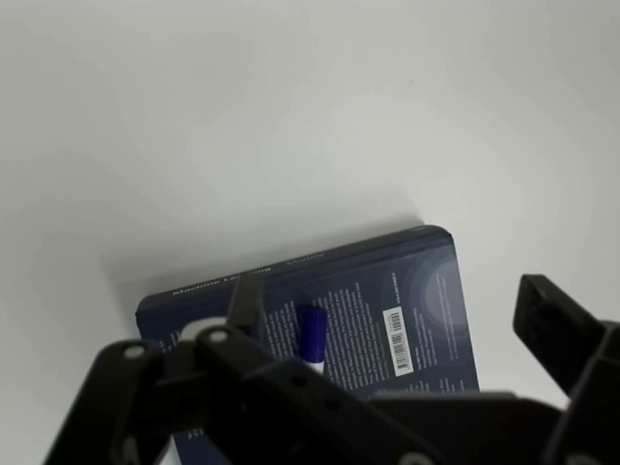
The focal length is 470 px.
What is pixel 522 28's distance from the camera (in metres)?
0.382

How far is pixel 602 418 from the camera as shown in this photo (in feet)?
0.268

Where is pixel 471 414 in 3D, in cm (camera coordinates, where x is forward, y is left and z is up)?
(9.2, -3.1, -3.5)

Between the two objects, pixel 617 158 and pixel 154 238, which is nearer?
pixel 154 238

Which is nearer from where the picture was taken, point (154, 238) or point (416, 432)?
point (416, 432)

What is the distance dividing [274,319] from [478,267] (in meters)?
0.186

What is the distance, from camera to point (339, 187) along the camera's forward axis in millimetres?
379

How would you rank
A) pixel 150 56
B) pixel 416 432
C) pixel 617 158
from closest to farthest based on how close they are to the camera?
pixel 416 432, pixel 150 56, pixel 617 158

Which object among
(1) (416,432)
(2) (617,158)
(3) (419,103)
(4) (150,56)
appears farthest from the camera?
(2) (617,158)

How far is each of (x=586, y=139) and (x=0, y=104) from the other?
1.505ft

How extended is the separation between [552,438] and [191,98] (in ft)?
1.081

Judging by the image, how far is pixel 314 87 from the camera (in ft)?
1.197

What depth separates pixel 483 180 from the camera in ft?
1.298

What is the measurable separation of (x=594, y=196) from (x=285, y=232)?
0.887 feet

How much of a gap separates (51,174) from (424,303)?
293 millimetres

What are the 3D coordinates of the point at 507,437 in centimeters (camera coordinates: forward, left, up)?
(8.6, -3.6, -3.7)

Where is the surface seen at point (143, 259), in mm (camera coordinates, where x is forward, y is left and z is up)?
(364, 129, -21)

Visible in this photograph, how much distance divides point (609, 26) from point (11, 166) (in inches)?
18.89

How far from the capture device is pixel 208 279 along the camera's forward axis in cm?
37.4

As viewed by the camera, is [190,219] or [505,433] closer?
[505,433]

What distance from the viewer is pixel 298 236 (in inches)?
14.94

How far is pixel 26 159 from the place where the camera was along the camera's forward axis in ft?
1.122

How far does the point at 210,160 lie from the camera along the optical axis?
361 millimetres
